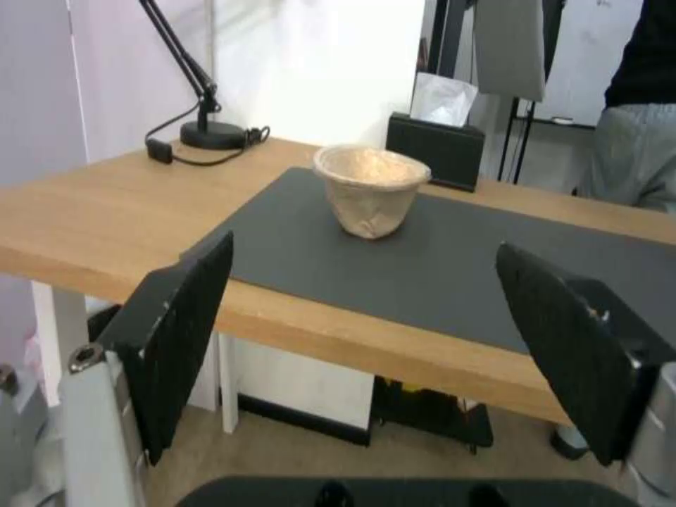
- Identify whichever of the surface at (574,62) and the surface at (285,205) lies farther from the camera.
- the surface at (574,62)
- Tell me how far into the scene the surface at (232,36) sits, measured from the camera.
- 90.1 cm
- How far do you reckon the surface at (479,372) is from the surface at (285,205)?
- 34.0 cm
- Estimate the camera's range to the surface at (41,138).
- 91.0 cm
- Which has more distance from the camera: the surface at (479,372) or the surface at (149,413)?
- the surface at (479,372)
